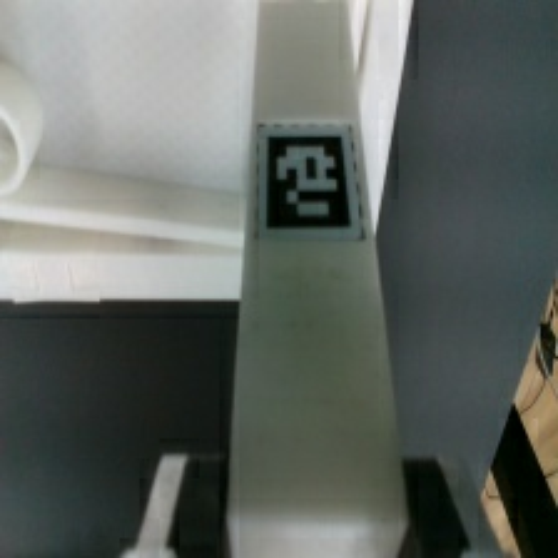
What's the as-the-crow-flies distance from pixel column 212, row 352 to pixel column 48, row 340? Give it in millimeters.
approx 116 mm
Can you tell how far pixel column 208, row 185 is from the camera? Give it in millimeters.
That's 255 mm.
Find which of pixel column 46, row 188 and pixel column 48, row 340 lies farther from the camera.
My answer is pixel column 48, row 340.
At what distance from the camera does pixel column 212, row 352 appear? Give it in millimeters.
304 mm from the camera.
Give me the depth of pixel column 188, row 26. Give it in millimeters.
Pixel column 188, row 26 sits about 219 mm away.
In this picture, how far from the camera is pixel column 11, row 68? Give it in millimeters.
It's about 217 mm away.
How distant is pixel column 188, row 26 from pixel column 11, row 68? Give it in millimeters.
About 98 mm apart.
